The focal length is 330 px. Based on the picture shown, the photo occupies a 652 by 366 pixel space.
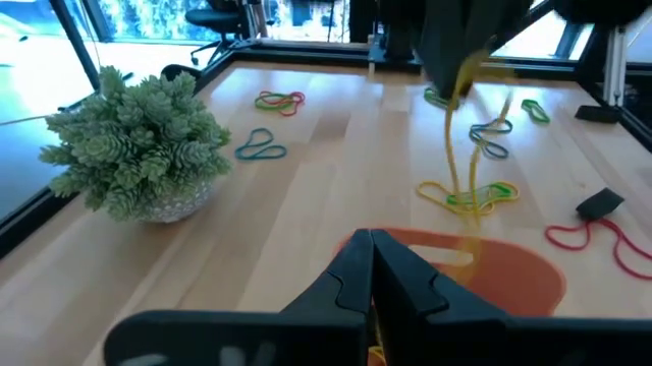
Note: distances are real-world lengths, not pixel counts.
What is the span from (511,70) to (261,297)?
655 millimetres

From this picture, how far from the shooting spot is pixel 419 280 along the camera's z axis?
2.75 inches

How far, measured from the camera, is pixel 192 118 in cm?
29.4

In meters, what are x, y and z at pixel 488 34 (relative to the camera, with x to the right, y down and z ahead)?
(0.061, -0.059, 0.126)

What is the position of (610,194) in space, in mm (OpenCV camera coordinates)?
(294, 9, 341)

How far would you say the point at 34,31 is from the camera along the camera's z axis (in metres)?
3.215

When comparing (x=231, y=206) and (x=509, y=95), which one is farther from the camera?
(x=509, y=95)

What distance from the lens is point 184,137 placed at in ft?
0.933

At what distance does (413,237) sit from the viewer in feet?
0.785

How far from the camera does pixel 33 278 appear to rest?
29.1 centimetres

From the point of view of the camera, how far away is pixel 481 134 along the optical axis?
485 millimetres

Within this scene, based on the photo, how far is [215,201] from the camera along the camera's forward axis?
0.370 m

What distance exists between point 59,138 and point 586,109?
680mm

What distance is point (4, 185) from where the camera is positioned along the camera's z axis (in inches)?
65.79

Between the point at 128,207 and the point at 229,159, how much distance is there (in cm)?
18.2

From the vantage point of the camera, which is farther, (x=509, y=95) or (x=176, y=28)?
(x=176, y=28)

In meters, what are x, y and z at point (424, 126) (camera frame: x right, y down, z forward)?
(0.146, -0.092, 0.504)

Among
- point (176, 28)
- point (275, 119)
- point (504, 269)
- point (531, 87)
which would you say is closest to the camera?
point (504, 269)

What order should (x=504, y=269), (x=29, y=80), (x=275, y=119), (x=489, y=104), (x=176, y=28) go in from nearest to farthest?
1. (x=504, y=269)
2. (x=275, y=119)
3. (x=489, y=104)
4. (x=29, y=80)
5. (x=176, y=28)

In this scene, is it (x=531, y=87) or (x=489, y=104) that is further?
(x=531, y=87)

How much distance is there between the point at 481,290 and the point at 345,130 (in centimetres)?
31.4

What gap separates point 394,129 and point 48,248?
0.437 m

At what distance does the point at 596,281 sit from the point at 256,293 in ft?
0.980
